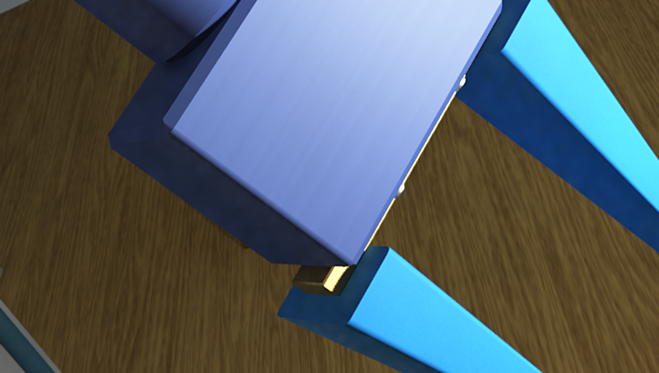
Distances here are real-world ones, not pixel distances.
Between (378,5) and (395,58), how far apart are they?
0.046 ft

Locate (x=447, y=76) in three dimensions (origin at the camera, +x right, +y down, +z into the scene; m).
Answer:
(0.030, -0.028, 0.301)

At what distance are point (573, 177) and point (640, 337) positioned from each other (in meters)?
1.781

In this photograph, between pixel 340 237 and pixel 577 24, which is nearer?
pixel 340 237

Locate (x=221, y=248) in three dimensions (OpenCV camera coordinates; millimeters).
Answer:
(-256, 147, 2800)

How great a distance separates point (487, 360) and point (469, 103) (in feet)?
0.263

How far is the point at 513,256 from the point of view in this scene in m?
2.350

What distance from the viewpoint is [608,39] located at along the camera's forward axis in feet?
9.097

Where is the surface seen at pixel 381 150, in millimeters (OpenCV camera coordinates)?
(13, -9, 292)

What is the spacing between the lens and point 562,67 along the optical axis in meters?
0.325

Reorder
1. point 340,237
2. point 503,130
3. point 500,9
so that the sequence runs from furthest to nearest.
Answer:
1. point 503,130
2. point 500,9
3. point 340,237

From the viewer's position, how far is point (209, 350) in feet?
8.301

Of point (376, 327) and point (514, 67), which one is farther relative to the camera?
point (514, 67)

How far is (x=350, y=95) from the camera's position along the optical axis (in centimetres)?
28.8

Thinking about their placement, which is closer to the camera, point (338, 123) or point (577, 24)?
point (338, 123)

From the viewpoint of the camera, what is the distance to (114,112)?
3.585 metres

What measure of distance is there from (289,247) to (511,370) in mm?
71

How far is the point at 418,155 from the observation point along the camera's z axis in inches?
11.79

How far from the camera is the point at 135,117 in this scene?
11.45 inches

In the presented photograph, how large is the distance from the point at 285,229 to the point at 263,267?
94.38 inches

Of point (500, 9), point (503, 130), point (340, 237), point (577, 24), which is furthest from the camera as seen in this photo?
point (577, 24)

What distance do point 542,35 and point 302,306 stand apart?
0.098 m

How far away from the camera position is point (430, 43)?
0.299 meters
